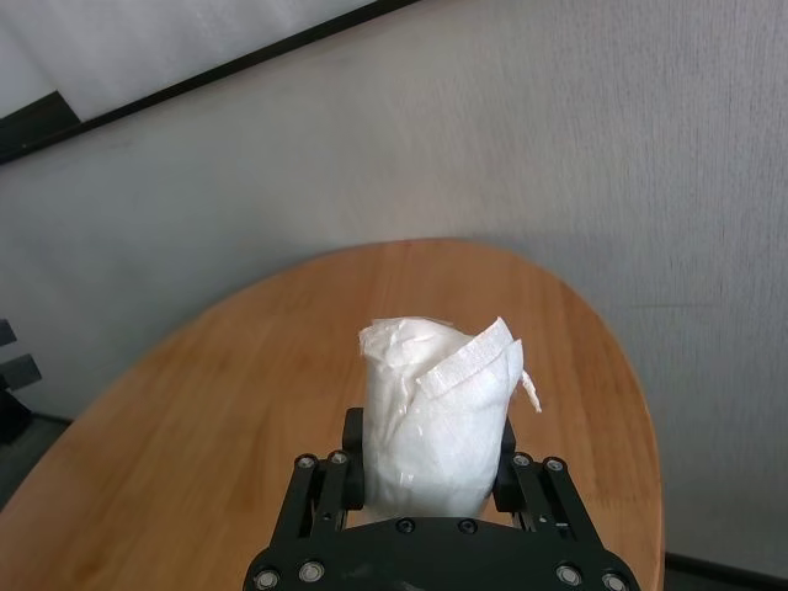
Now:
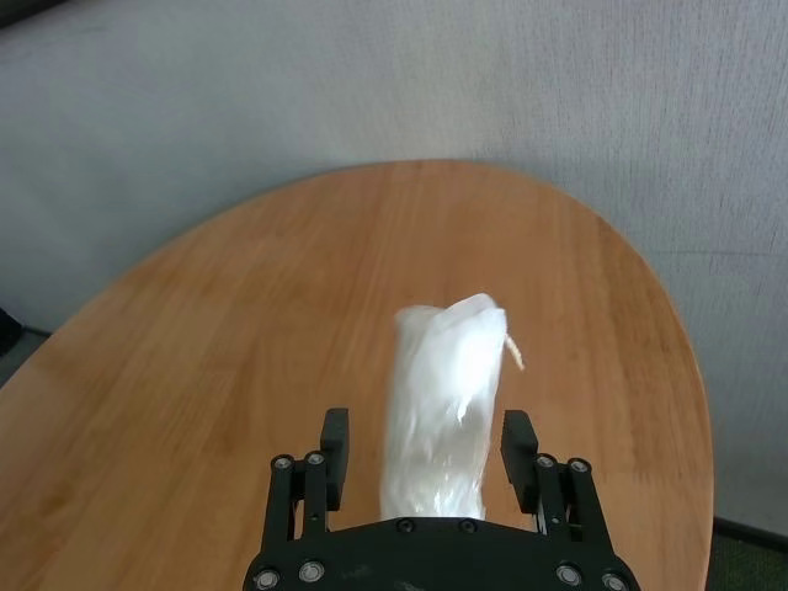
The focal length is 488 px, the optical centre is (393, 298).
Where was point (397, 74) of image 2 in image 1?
[383, 170]
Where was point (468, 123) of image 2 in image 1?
[447, 207]
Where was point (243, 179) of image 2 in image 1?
[251, 262]
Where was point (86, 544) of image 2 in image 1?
out of view
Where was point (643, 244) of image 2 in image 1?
[611, 302]
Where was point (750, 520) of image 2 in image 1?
[765, 568]
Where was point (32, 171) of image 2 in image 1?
[56, 265]
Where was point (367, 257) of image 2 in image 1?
hidden
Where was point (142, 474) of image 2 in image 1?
[170, 535]
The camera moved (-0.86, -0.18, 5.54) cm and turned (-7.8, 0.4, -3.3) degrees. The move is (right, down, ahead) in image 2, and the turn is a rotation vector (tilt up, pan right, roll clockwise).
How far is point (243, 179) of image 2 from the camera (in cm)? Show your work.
Match in image 1: (251, 262)
Lens distortion: small
Corrected for the turn = (251, 262) rotated by (7.8, -0.4, 3.3) degrees = (249, 185)
Parallax in x = 249 - 243 = 6 px, too small to triangulate
Estimated depth ≈ 67.5 cm
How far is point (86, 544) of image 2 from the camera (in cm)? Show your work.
Match in image 1: out of view, so can't triangulate
Estimated depth ≈ 31.2 cm
